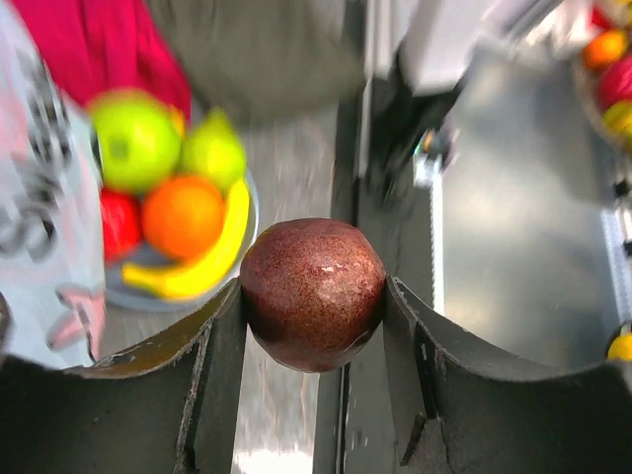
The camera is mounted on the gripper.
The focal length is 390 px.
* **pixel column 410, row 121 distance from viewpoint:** 464 mm
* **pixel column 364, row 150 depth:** 531 mm
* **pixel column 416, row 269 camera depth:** 505 mm
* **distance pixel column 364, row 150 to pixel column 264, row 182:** 152 mm
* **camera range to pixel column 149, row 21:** 432 mm
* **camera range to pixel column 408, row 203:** 528 mm
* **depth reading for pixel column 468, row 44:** 357 mm
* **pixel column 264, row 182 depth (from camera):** 468 mm
